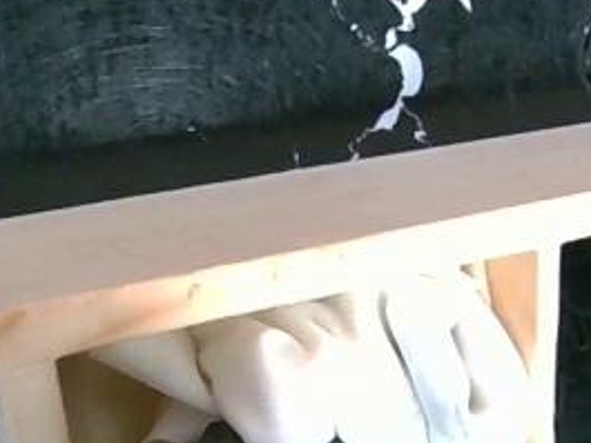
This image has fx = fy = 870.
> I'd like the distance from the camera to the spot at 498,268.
around 0.132 metres
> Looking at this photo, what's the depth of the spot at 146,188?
around 0.156 metres
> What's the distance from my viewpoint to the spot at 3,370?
around 0.098 metres
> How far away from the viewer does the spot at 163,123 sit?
around 0.155 metres
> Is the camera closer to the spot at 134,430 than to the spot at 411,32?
yep
